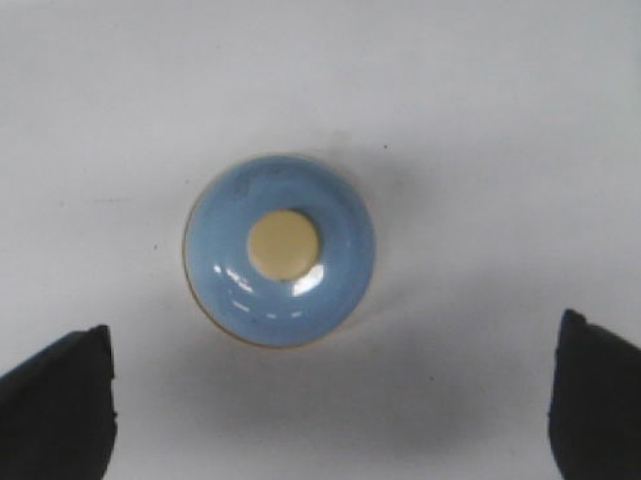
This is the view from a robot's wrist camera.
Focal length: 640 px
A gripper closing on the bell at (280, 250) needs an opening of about 60 mm.
